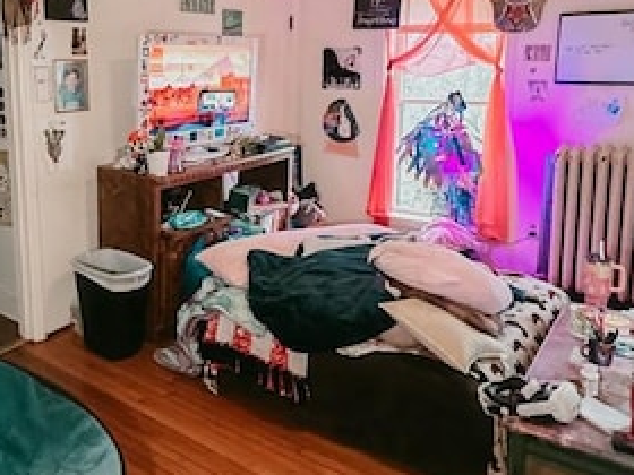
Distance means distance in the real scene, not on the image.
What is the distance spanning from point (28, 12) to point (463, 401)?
2.49 m

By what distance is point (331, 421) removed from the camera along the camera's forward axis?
2555 millimetres

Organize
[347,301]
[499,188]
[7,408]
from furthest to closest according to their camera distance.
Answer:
[499,188] → [347,301] → [7,408]

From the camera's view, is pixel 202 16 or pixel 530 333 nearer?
pixel 530 333

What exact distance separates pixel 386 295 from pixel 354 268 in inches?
12.7

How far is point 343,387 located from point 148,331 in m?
1.28

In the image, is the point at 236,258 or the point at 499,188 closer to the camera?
the point at 236,258

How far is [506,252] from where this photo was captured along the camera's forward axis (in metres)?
4.38

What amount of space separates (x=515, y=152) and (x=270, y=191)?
161 cm

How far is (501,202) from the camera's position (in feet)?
13.8

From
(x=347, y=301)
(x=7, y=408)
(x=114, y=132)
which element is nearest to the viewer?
(x=7, y=408)

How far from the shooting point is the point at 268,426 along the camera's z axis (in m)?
2.67

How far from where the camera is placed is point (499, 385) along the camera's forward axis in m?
2.27

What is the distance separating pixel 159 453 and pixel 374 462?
2.70 feet

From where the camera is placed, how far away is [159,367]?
9.99 feet

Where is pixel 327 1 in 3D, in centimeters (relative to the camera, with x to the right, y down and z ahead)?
(6, -184, 464)

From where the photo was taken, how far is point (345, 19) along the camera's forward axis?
4.60m

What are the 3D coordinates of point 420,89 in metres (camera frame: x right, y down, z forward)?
(0.70, -1.09, 4.52)

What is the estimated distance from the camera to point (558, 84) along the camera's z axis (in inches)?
159

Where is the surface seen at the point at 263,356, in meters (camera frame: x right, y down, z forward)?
(-0.25, 0.48, 2.63)

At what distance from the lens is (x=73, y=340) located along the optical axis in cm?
322

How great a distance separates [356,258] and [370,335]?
0.61 meters

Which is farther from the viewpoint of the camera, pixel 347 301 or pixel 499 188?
pixel 499 188
